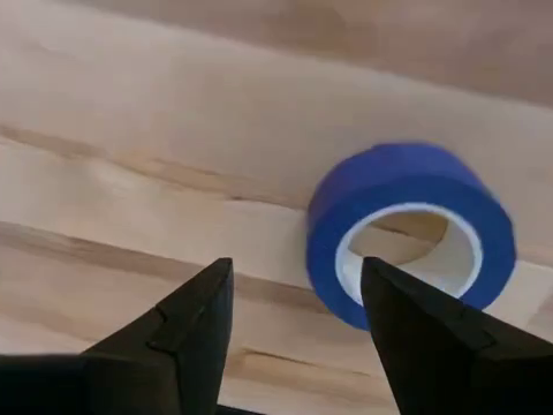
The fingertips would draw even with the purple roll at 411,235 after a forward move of 2.9 cm.
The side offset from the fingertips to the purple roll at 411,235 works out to 4.3 cm to the right.
